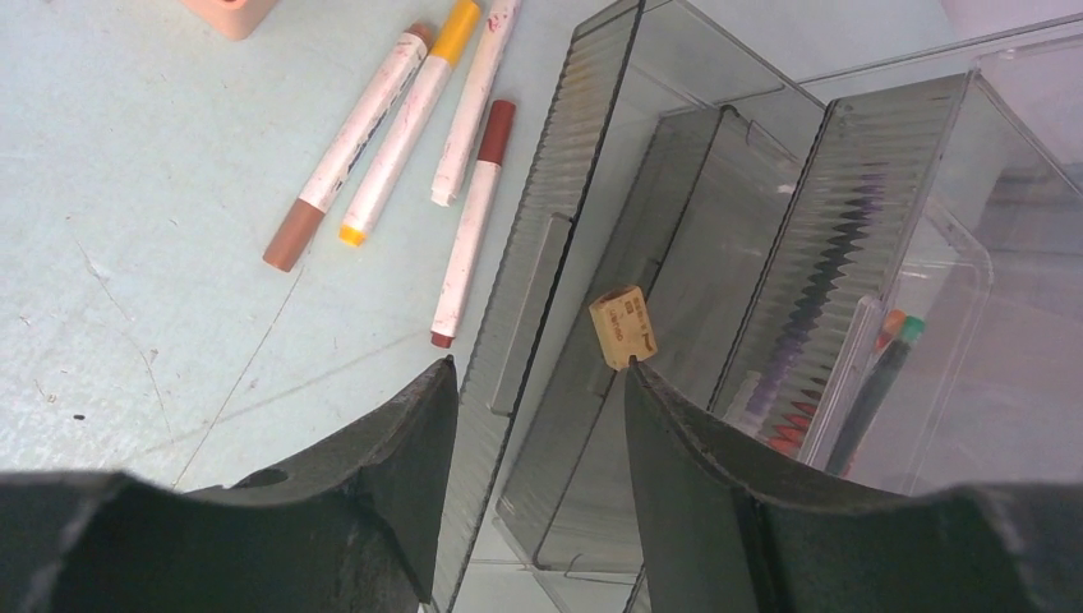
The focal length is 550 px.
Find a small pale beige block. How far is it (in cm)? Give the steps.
Location: (618, 309)
Edges: (598, 335), (648, 319)
Apparent span = sqrt((648 - 598)^2 + (335 - 319)^2) = 52 px
Physical span ≈ 2.3 cm
Distance from the camera = focal length * physical span / apparent span = 550 * 2.3 / 52 = 24.3 cm
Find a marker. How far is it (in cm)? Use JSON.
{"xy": [371, 198], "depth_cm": 24.1}
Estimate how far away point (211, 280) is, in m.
0.227
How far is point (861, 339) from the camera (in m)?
0.173
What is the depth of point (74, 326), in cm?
20.9
